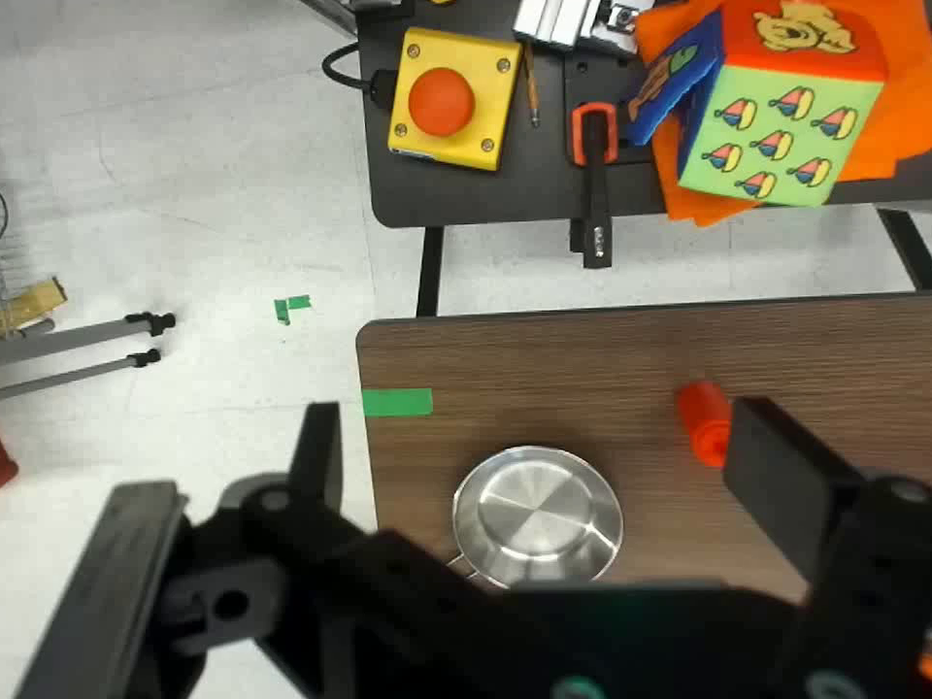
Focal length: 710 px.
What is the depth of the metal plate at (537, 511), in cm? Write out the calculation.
Real size ≈ 13.7 cm
Opposite edges: (454, 521), (619, 507)
Size in the image = √((619 − 454)² + (521 − 507)²) = 166 px
Distance from the camera = focal length × real size / size in the image = 710 × 13.7 / 166 = 58.6 cm
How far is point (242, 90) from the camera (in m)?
1.26
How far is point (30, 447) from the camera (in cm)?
154.9
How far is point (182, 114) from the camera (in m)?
1.29
